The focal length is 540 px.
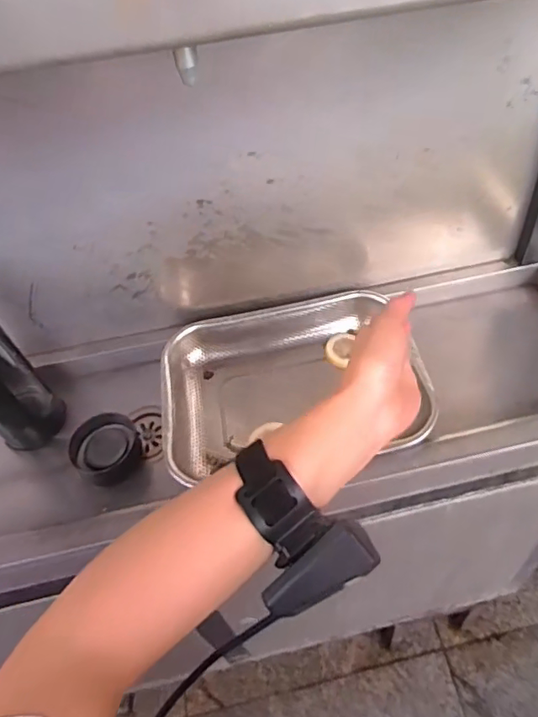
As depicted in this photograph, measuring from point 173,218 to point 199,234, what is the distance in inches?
1.35

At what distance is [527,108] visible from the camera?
0.52m

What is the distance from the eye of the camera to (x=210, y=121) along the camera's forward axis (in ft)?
1.59

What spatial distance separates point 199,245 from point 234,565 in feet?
1.15

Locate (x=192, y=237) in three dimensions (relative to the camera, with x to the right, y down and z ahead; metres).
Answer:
(-0.084, -0.135, 0.580)

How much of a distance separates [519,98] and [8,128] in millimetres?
493

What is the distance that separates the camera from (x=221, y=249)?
60.7 centimetres

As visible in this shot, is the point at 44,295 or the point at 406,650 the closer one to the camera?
the point at 44,295

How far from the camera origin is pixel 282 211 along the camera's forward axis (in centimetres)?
57.0

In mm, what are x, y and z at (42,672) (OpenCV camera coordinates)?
(-118, 160, 321)

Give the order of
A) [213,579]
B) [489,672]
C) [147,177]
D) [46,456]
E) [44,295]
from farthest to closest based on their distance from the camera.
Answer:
[489,672]
[46,456]
[44,295]
[147,177]
[213,579]

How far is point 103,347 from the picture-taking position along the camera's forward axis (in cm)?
70.6

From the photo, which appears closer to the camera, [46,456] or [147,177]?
[147,177]

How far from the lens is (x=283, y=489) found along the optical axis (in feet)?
1.14

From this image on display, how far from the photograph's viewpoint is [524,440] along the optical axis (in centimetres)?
56.9

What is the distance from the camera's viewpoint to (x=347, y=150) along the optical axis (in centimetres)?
51.9

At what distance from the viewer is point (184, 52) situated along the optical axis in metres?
0.33

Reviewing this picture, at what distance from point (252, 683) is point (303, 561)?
121.2cm

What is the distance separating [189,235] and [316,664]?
45.68 inches

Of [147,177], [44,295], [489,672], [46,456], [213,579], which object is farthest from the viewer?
[489,672]

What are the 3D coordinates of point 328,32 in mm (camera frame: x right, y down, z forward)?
(51, -286, 430)

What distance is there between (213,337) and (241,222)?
0.557 ft

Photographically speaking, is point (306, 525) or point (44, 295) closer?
point (306, 525)
